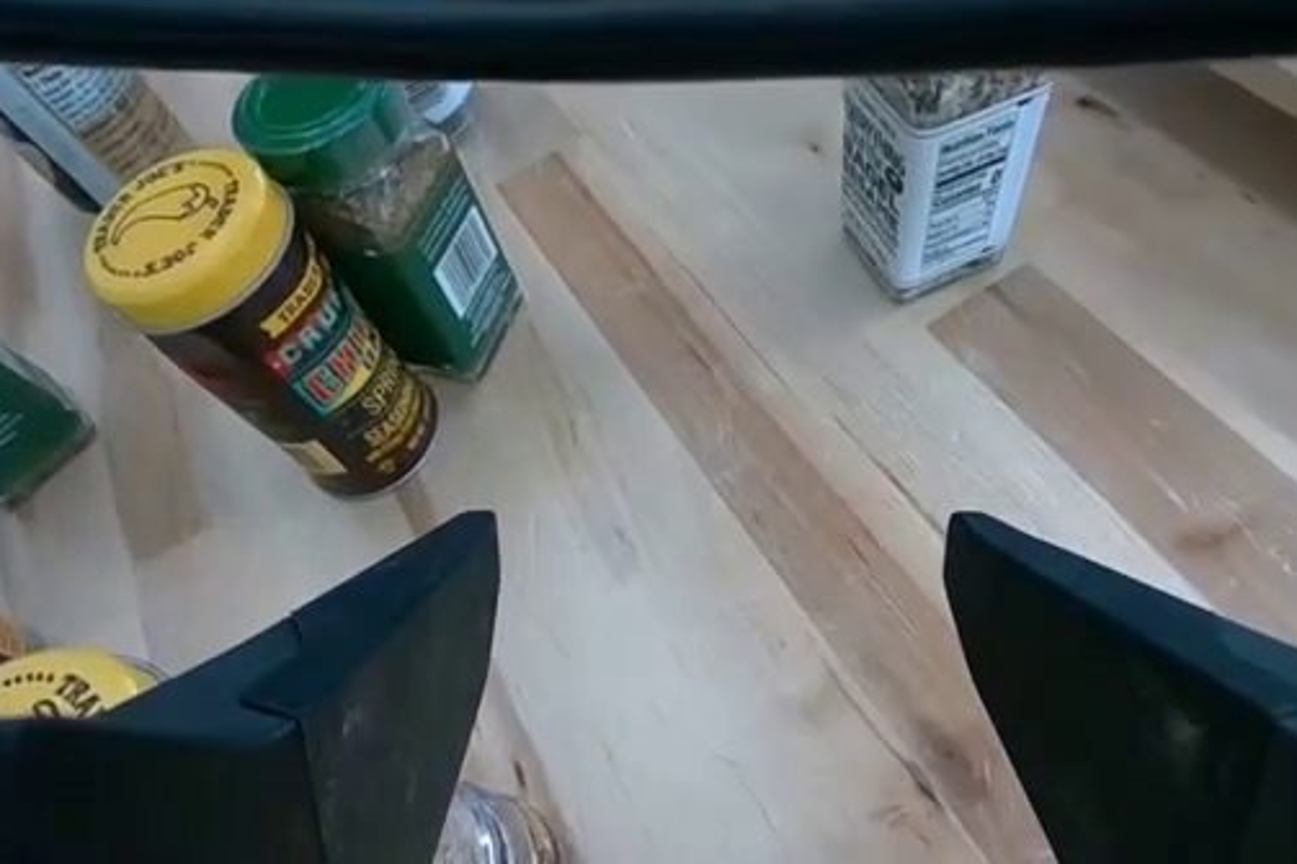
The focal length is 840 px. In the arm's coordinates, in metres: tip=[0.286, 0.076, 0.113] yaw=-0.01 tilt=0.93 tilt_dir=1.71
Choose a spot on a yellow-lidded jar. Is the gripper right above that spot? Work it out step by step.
Yellow-lidded jar: pixel (68, 682)
Where the gripper would land: (785, 734)
Error right in the picture ≈ -0.116 m
Error up in the picture ≈ -0.008 m, after correcting for the viewing angle (in raw pixels, the point is above the landing spot)
Picture right, in the arm's axes = (cos(yaw), sin(yaw)) = (cos(-0.01), sin(-0.01)) = (1.000, -0.010)
Picture up, in the arm's axes = (-sin(yaw), cos(yaw)) = (0.010, 1.000)
Move = error right × picture right + error up × picture up = -0.116 × (1.000, -0.010) + (-0.008) × (0.010, 1.000) = (-0.116, -0.007) m
New position = tip + move = (0.286, 0.076) + (-0.116, -0.007) = (0.170, 0.069) m
Length of the move = √((-0.116)² + (-0.007)²) = 0.116 m
Lined up (within 0.02 m)? 0.116 ≥ 0.02, so no
